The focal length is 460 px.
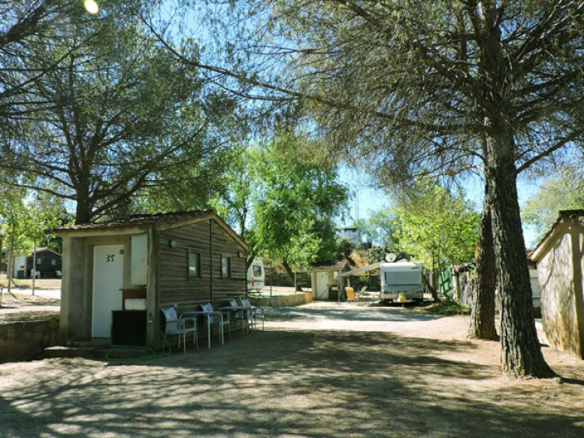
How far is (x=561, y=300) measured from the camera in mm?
7637

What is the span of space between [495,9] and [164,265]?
694cm

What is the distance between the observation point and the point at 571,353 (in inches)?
291

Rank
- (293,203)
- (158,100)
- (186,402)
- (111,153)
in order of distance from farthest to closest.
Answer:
(293,203)
(111,153)
(158,100)
(186,402)

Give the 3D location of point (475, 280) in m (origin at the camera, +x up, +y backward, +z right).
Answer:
(-1.28, -9.55, 3.83)

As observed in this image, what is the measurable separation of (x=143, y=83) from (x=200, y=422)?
20.2 feet

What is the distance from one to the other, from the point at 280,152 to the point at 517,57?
156 inches

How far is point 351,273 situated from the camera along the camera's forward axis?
25.5 m

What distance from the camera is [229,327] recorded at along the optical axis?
1072 centimetres

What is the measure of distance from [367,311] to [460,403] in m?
15.5

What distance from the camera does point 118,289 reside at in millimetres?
9578

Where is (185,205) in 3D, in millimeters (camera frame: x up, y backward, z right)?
(356, -12164, -2834)

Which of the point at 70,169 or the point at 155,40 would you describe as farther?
the point at 70,169

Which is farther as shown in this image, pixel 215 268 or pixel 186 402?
pixel 215 268

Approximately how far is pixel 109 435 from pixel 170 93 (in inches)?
198

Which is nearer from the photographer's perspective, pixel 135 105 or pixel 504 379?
pixel 504 379

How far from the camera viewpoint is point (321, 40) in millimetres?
6117

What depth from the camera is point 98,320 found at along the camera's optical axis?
9.66 meters

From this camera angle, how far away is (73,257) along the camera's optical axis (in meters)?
9.45

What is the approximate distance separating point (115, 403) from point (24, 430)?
974mm

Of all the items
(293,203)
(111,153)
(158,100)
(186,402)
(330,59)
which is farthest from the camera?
(293,203)

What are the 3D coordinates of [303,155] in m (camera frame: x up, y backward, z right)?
(1.12, -8.03, 0.21)

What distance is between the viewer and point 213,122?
24.3 feet
